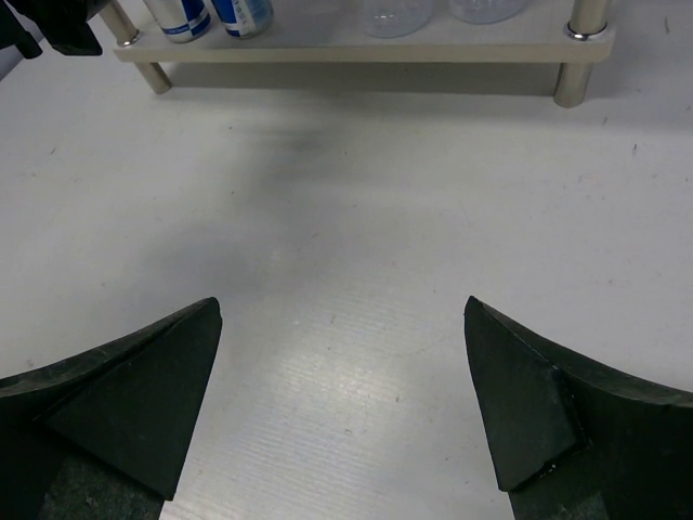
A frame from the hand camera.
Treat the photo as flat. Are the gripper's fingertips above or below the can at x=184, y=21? Below.
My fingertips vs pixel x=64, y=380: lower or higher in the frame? Higher.
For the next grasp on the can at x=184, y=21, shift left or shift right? Left.
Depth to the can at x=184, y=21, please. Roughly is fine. 427 millimeters.
